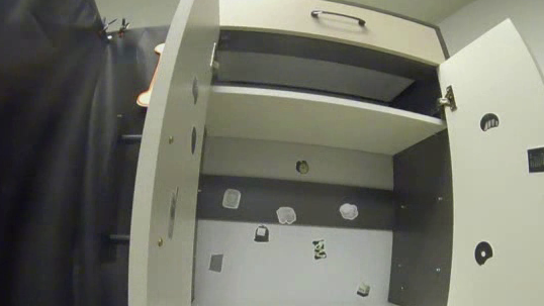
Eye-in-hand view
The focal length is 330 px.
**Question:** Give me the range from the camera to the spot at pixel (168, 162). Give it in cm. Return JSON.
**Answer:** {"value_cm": 25.7}

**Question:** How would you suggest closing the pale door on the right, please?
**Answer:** Push its outer edge gently inward.

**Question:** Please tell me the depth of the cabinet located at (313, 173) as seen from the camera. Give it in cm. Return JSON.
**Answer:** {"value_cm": 79.2}

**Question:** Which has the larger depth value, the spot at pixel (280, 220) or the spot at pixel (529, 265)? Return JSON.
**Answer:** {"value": "spot at pixel (280, 220)"}

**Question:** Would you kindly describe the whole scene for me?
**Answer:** A pale cabinet stands with both doors open, showing a shelf and a grey and white interior. Several small sticker-like cutouts are scattered over the back panel and the doors. Dark, creased material hangs on the left side of the view.

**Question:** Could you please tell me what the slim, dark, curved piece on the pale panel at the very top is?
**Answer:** It is a drawer-style pull handle.

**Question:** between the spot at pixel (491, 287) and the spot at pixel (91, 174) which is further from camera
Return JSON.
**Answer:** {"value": "spot at pixel (91, 174)"}

